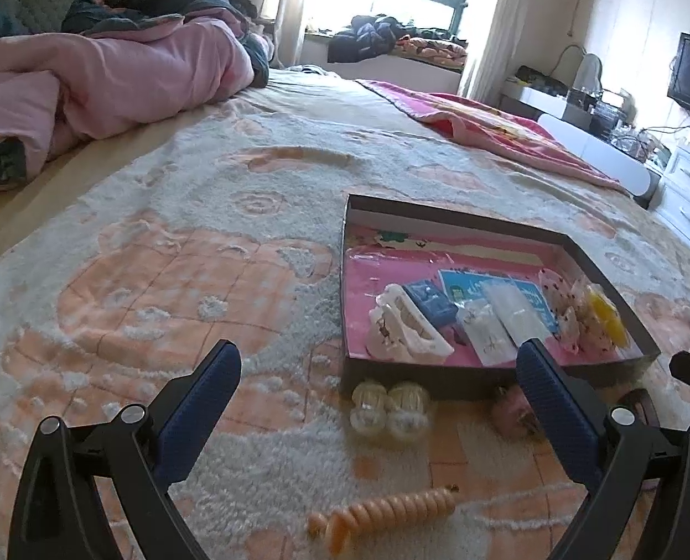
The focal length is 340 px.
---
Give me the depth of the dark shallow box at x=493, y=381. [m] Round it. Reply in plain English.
I'd estimate 0.20 m.
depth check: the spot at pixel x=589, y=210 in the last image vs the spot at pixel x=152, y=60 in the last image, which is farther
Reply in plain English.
The spot at pixel x=589, y=210 in the last image is more distant.
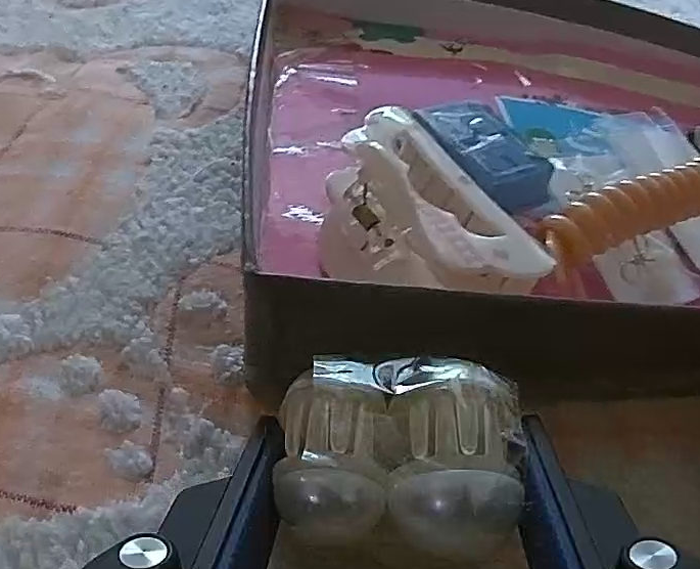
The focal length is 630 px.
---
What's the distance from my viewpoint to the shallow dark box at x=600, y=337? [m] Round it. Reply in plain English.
I'd say 0.13 m.
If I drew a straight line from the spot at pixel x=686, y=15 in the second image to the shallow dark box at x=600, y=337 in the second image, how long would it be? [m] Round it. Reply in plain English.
I get 0.47 m.
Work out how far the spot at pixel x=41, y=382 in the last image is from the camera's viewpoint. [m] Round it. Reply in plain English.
The spot at pixel x=41, y=382 in the last image sits about 0.13 m away.
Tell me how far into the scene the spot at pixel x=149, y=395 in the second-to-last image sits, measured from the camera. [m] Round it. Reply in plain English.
The camera is 0.18 m from the spot at pixel x=149, y=395 in the second-to-last image.
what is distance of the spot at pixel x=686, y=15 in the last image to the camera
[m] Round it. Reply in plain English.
Maybe 0.46 m.
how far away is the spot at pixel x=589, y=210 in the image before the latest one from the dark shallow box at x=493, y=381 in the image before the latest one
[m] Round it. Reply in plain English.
It's about 0.62 m.
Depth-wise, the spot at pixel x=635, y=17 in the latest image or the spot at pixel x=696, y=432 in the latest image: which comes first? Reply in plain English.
The spot at pixel x=696, y=432 in the latest image is the nearer one.
